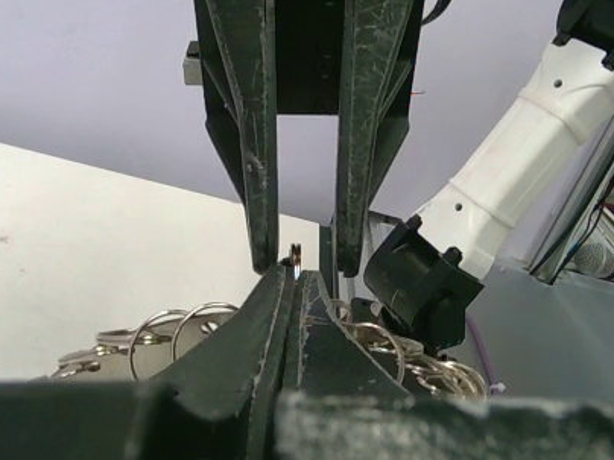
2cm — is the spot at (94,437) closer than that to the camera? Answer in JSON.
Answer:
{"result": false}
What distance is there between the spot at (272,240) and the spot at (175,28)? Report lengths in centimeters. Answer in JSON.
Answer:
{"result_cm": 61.0}
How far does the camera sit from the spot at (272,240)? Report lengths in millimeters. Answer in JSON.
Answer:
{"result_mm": 153}
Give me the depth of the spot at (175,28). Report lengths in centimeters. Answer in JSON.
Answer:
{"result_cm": 69.5}
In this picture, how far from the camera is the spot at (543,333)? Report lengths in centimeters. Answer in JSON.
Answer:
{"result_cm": 70.4}
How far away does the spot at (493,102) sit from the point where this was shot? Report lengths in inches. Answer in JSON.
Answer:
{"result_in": 29.1}
